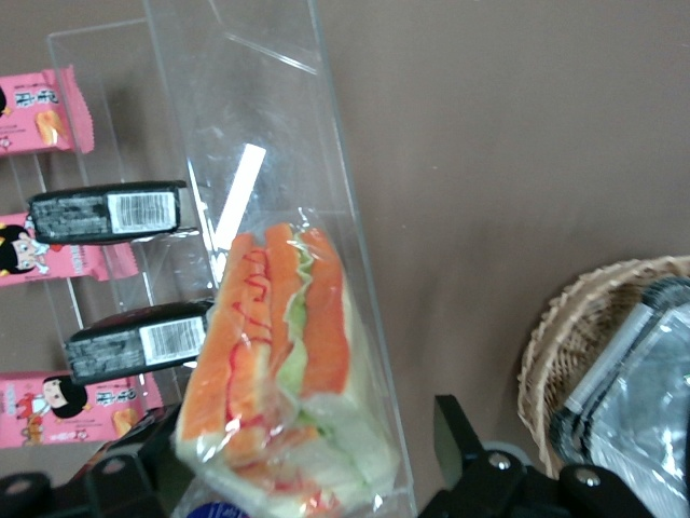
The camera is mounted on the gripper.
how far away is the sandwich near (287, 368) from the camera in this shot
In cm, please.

11.2

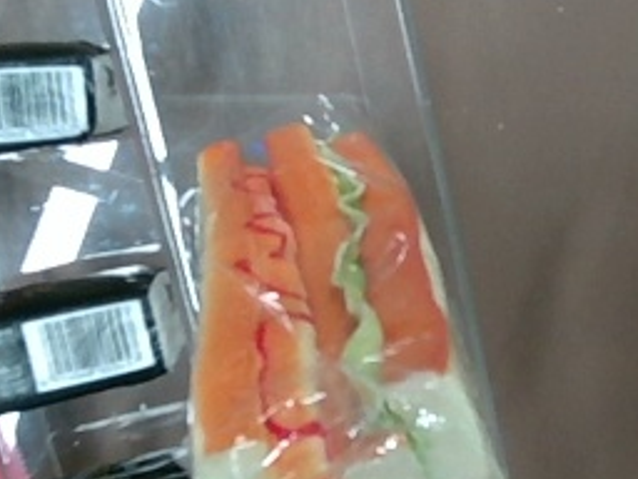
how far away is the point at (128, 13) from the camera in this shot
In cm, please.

40.5

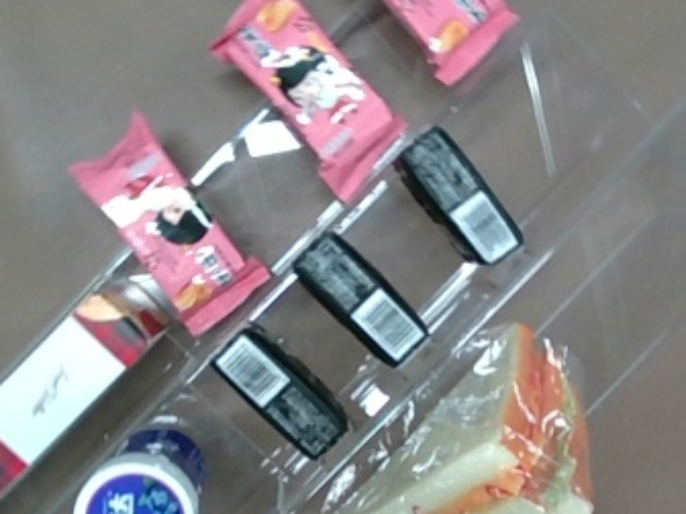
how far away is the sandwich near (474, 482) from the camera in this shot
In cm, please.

28.6

